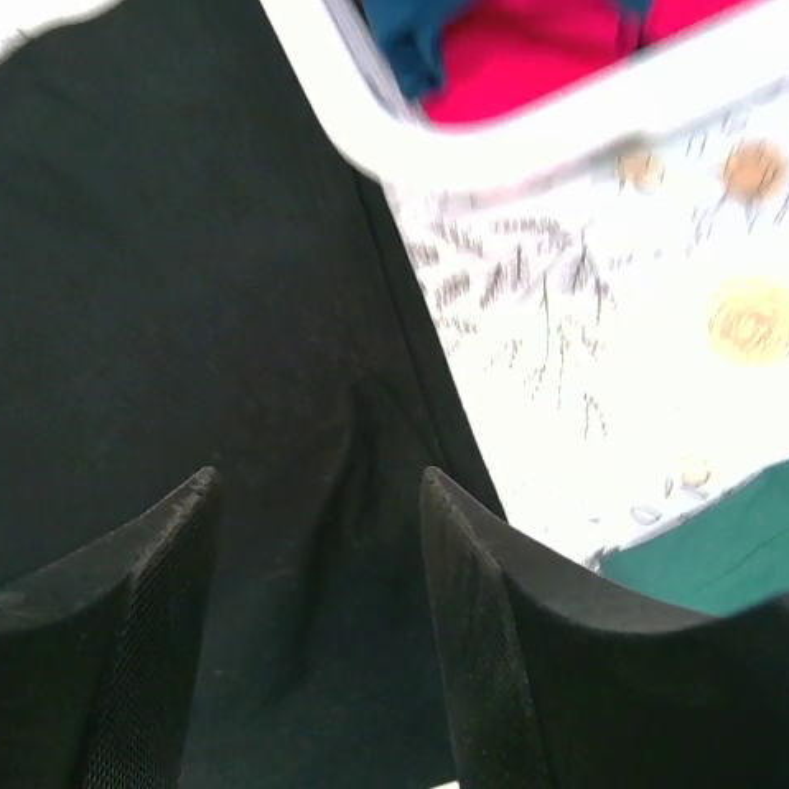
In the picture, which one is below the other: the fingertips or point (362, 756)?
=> point (362, 756)
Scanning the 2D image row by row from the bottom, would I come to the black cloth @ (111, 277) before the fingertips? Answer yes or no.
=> no
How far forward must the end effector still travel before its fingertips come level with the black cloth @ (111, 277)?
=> about 0.144m
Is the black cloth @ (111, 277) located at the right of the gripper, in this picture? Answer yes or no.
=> no
